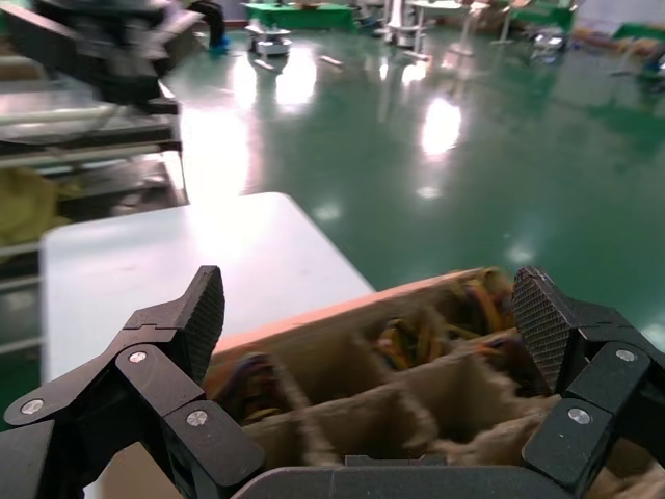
**Kindly provide the distance between the white table @ x=184, y=251 and the surface at x=348, y=367.**
roughly 629 millimetres

**camera to the surface at x=500, y=367 distance pls**
roughly 464 millimetres

**Which sits closer to the camera, the surface at x=348, y=367 or the white table @ x=184, y=251, in this frame?**
the surface at x=348, y=367

**Could you check if the surface at x=297, y=355 is closer to the camera than 590 millimetres?**
yes

